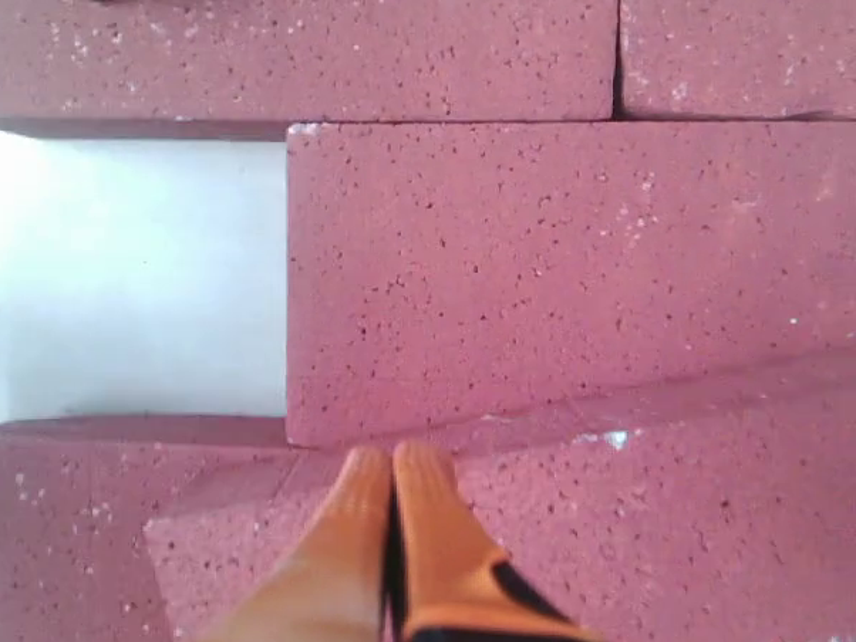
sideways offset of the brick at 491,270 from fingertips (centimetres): 3 to the right
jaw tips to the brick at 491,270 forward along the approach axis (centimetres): 13
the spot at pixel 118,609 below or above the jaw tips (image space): below
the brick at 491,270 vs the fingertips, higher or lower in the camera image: higher
